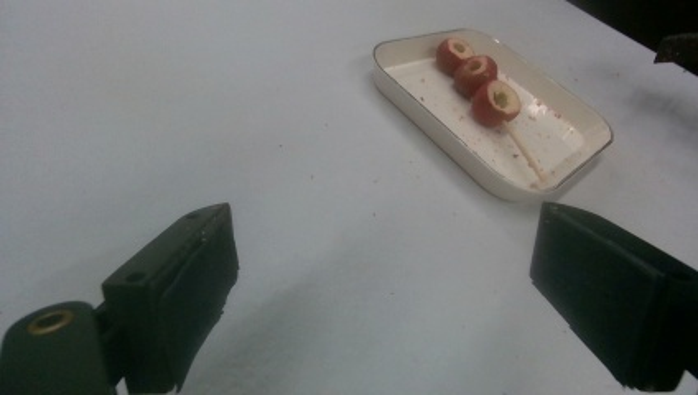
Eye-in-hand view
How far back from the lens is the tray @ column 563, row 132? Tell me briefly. The camera is 276 mm from the tray @ column 563, row 132.
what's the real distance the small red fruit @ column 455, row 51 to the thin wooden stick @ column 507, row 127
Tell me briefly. My estimate is 72 mm.
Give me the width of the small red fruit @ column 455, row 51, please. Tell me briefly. Roughly 29 mm.
